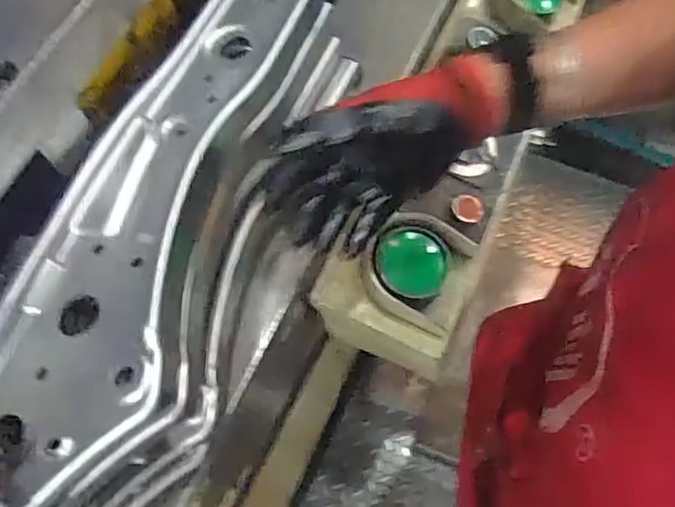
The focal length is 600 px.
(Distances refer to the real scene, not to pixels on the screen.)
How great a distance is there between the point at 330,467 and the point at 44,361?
0.965 m

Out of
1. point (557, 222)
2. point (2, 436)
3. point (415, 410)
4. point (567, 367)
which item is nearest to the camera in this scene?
point (567, 367)

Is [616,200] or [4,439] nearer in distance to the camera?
[4,439]

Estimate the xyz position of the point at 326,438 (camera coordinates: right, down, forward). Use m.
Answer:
(-0.019, 0.401, 1.299)

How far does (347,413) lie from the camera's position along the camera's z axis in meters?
1.313

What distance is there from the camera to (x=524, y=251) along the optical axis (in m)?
1.367

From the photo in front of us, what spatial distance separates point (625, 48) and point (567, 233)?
3.513 ft

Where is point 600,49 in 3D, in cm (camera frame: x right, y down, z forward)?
(16.9, -13.0, 37.0)

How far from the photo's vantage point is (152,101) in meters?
0.451

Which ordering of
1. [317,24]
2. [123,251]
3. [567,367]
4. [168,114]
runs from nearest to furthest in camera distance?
[567,367], [123,251], [168,114], [317,24]

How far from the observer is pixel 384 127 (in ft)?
1.233

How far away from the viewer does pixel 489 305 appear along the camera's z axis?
1.271m

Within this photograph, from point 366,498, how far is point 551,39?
1.052 metres

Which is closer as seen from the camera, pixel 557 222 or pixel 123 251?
pixel 123 251

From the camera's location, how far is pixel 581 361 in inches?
10.31

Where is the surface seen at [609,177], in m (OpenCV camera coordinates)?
(0.658, -0.183, 1.386)

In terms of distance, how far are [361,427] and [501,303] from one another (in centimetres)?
41.0

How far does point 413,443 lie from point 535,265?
1.574ft

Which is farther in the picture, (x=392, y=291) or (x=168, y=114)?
(x=392, y=291)

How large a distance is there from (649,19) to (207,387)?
38.8cm

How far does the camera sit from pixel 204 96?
450 millimetres

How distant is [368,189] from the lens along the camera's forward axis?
1.442ft

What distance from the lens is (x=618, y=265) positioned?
0.267 m
